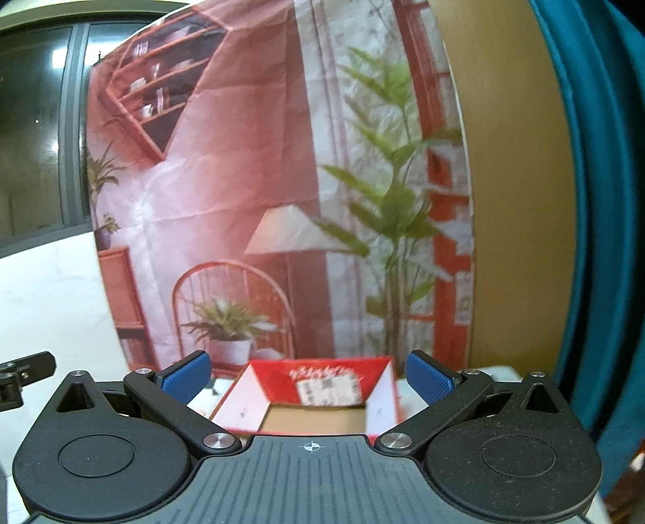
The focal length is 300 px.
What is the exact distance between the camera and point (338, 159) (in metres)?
0.709

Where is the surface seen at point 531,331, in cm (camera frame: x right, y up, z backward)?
(57.8, -13.0, -61.7)

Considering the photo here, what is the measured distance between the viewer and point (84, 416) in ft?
0.174

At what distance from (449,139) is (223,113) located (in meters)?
0.610

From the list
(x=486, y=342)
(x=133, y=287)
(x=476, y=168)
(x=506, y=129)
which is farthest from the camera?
(x=133, y=287)

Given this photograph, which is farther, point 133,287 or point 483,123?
point 133,287

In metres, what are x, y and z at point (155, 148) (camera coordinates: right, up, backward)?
(-0.477, 0.418, -0.787)

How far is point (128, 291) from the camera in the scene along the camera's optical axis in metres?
0.943

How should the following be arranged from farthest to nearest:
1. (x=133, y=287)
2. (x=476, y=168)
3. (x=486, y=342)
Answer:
(x=133, y=287) → (x=486, y=342) → (x=476, y=168)

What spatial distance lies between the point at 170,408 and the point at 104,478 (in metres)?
0.030

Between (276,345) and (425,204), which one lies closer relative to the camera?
(425,204)

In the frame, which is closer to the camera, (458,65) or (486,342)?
(458,65)

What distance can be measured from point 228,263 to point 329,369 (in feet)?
1.418

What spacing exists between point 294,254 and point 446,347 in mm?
501

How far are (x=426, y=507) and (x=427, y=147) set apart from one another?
2.537 ft

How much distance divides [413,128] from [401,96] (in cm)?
9.3

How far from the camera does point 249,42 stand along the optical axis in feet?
2.106

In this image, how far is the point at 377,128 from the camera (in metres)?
0.669

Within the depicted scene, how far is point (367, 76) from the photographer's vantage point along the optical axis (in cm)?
63.3

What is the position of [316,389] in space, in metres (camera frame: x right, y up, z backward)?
(0.017, -0.230, -0.619)

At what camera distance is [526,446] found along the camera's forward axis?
0.045m

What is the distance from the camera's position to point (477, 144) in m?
0.612

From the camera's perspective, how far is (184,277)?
0.885 m
